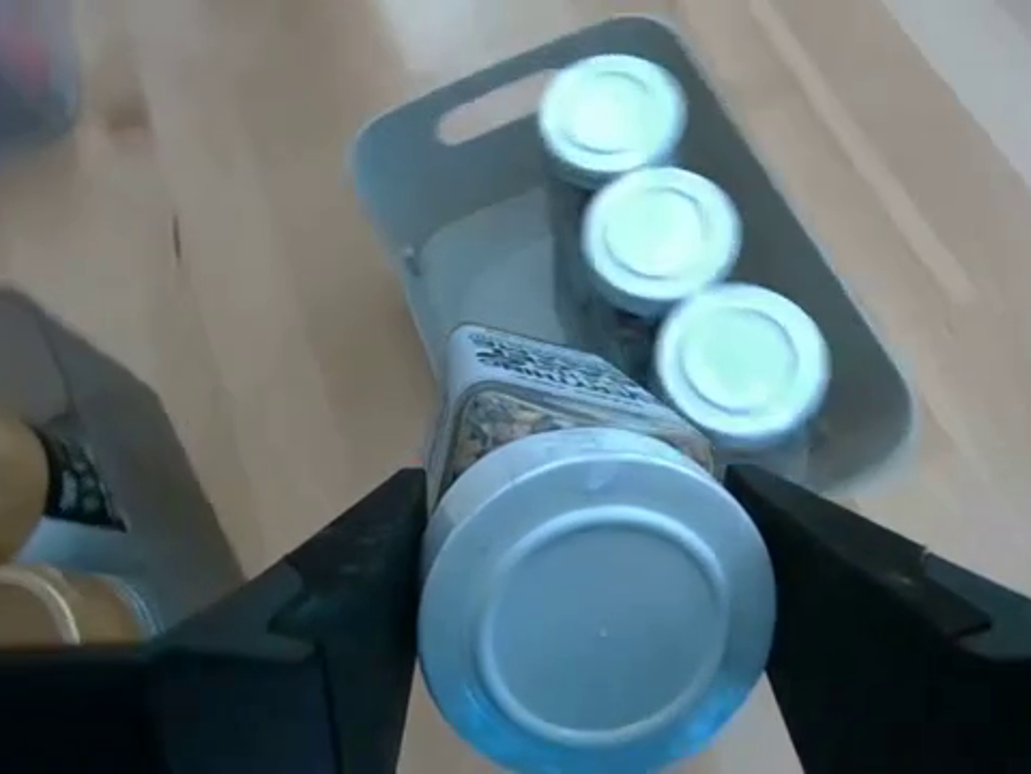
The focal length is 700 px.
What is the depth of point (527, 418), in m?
0.101
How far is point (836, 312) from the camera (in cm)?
23.4
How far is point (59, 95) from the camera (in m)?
0.390
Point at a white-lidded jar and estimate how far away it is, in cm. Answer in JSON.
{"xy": [598, 611], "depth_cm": 8.0}
